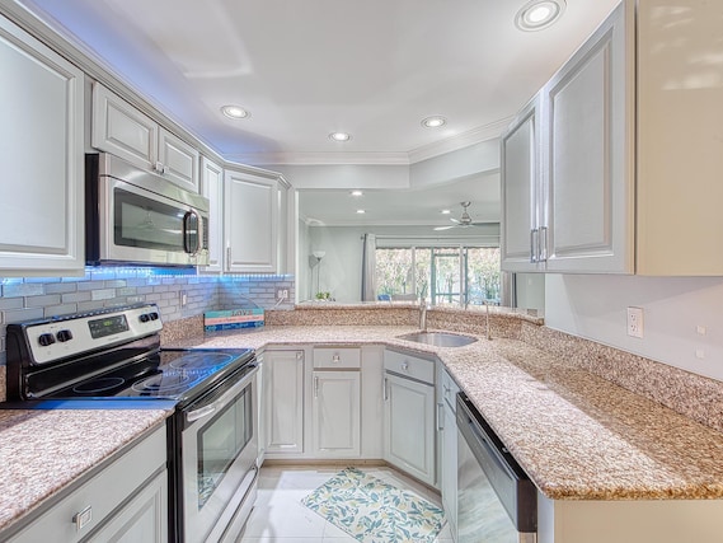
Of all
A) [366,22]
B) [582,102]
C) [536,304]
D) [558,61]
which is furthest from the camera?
[536,304]

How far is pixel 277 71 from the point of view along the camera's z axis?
175 cm

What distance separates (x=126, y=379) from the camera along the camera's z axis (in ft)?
4.96

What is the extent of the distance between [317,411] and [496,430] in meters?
1.57

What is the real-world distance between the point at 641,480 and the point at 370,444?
5.97 ft

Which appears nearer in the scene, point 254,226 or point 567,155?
point 567,155

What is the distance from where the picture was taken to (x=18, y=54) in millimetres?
1039

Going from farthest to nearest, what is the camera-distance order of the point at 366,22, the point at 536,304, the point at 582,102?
1. the point at 536,304
2. the point at 366,22
3. the point at 582,102

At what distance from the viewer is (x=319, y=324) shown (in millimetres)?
2956

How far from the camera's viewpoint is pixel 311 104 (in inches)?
82.2

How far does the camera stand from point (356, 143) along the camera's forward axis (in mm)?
2702

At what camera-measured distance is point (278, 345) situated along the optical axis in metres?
2.34

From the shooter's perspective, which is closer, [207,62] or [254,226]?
[207,62]

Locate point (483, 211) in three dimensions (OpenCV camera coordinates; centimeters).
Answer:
(191, -93, 538)

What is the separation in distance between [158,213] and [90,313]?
53 centimetres

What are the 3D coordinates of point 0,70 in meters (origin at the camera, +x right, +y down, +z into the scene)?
(-1.02, -0.57, 0.99)

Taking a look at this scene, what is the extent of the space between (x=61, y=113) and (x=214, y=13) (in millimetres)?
668

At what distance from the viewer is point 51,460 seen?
864mm

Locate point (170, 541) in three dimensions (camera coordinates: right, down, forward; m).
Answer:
(-0.66, 0.94, 1.22)

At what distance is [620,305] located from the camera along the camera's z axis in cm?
136

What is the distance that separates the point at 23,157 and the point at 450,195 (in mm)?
3906

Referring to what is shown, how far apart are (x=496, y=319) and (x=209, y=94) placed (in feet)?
7.38
